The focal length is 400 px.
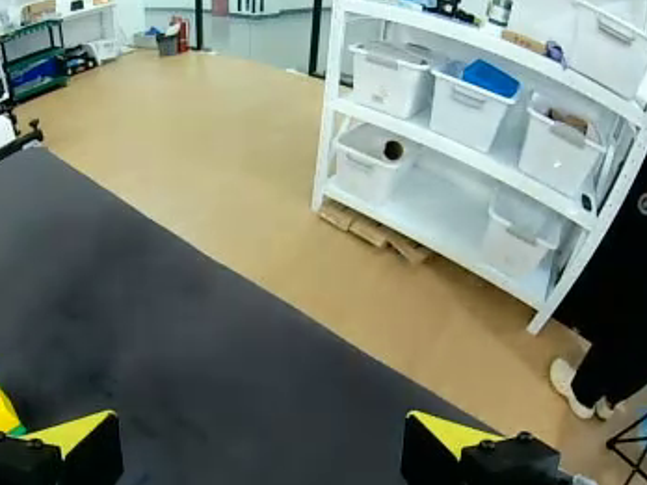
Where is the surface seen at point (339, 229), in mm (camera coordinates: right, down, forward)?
(69, -57, 1726)

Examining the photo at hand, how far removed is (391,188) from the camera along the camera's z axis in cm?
162.8

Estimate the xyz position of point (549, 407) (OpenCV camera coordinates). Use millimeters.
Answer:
(829, 558, 1149)

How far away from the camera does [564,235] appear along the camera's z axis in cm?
149.6

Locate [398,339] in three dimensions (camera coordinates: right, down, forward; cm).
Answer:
(26.5, 32.9, 132.0)

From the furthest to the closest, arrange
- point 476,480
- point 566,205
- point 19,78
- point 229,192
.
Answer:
point 19,78, point 229,192, point 566,205, point 476,480

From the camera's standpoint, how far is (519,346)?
53.15 inches

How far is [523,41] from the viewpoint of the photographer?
3.376 ft

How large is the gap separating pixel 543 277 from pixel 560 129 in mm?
649

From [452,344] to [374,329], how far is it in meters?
0.295

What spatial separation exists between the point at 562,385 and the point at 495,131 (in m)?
0.923

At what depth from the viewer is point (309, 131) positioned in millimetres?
2421

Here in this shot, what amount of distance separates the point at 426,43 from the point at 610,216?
103.3 centimetres

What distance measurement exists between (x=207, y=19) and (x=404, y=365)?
3743mm

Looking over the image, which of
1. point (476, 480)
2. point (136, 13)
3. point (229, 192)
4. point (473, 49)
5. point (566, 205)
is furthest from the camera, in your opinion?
point (136, 13)

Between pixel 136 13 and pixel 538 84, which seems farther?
pixel 136 13

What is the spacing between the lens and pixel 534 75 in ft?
4.358

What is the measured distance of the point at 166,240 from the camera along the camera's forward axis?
51.8 centimetres

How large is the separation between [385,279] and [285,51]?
267.2 centimetres

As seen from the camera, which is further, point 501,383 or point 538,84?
point 538,84

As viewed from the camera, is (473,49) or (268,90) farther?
(268,90)

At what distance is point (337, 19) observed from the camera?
4.147ft

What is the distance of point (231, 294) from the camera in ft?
1.512
